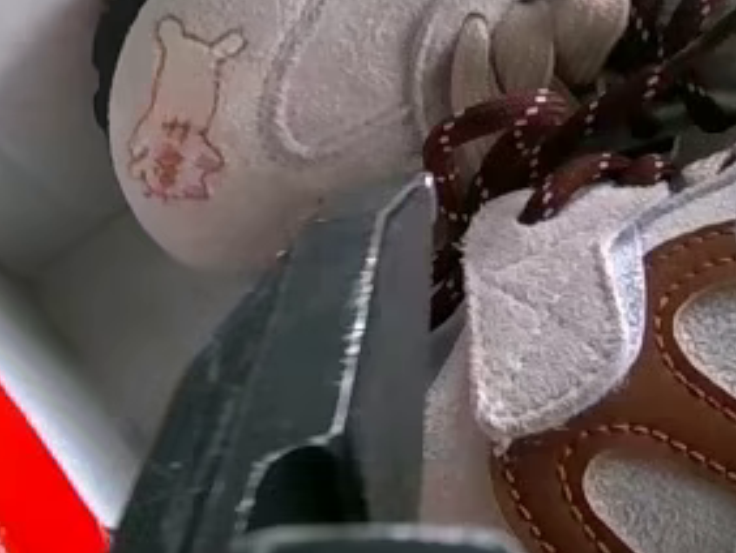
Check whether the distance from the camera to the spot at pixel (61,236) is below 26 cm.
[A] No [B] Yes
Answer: [B]
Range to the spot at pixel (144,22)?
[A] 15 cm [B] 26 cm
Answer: [A]
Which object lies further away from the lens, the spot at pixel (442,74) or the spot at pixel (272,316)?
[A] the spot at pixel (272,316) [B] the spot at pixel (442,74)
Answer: [B]
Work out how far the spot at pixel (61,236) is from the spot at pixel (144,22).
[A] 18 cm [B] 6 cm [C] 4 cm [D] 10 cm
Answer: [B]
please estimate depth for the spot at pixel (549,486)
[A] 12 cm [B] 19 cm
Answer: [A]
